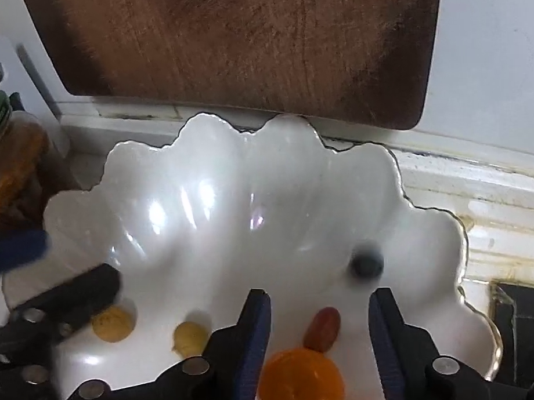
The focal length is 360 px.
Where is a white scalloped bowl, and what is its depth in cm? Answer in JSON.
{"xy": [208, 197], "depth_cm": 24.1}
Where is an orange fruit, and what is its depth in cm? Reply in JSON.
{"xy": [301, 388], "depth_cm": 15.4}
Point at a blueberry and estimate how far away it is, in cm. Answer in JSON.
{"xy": [366, 265], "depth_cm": 21.6}
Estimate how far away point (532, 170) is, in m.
0.212
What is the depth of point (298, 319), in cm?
21.2
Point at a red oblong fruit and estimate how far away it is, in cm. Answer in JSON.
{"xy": [324, 328], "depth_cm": 19.3}
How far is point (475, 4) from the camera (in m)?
0.142
